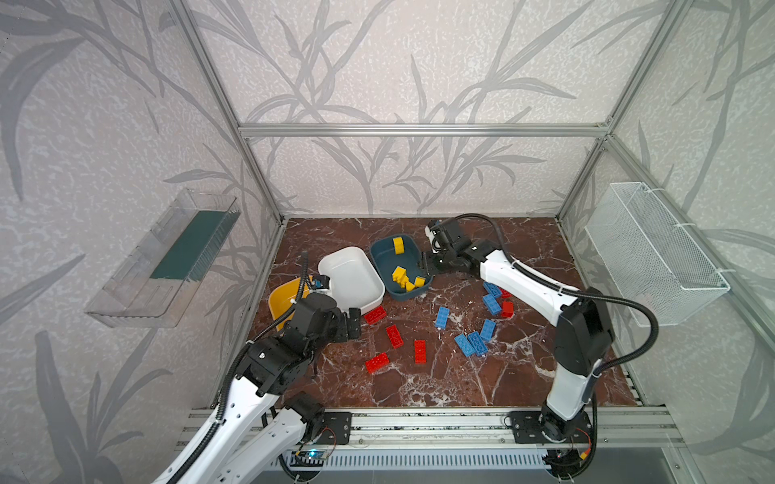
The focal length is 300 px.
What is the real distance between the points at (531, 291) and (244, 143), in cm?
96.7
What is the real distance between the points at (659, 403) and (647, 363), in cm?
10.0
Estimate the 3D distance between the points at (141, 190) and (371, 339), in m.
0.67
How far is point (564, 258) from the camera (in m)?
1.10
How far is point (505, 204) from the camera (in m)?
1.24
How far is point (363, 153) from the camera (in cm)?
105.0
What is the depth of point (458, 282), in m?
1.03
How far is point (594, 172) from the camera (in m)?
1.07
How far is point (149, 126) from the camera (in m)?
0.66
